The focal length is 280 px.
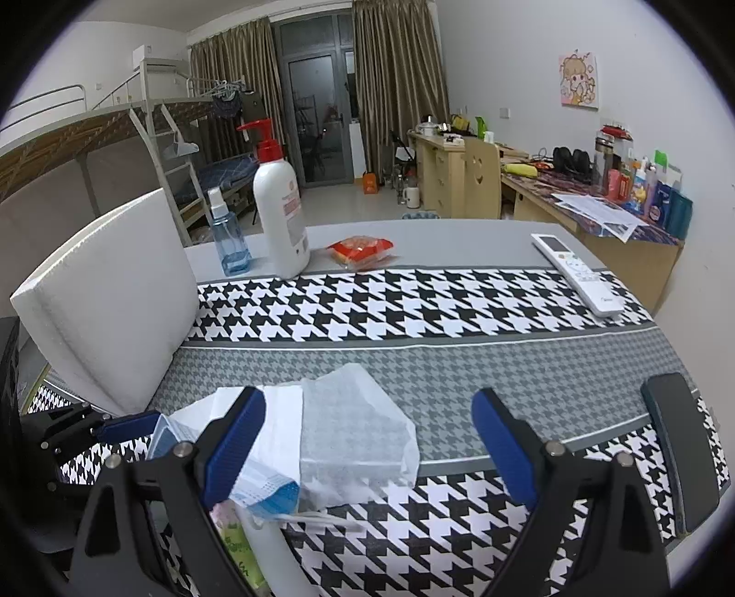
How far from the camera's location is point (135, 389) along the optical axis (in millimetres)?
185

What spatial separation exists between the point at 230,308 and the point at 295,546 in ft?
0.88

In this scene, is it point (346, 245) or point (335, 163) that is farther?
point (335, 163)

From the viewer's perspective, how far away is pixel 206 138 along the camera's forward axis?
2.92m

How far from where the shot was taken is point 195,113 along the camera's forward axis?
2.17m

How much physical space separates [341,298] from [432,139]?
2.16 metres

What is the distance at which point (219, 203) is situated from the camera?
31.9 cm

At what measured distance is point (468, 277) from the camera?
0.32 metres

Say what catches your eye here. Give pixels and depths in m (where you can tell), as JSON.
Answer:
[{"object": "wrapper", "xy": [353, 427], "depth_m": 0.184}, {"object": "mask", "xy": [266, 487], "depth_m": 0.116}, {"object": "dark phone", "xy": [680, 455]}]

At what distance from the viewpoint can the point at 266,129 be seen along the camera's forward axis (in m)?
0.25

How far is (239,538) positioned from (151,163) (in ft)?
11.74

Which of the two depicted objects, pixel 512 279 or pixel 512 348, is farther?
pixel 512 279

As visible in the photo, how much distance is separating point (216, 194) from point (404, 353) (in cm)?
31.0

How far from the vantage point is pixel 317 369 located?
0.23 meters

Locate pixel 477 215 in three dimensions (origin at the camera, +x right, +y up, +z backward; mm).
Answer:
(468, 417, -1094)

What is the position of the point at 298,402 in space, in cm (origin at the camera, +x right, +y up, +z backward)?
(-5.3, -6.8, -20.1)

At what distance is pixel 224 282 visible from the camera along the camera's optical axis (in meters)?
0.36

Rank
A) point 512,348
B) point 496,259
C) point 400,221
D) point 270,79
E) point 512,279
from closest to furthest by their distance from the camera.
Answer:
point 512,348 < point 512,279 < point 496,259 < point 400,221 < point 270,79
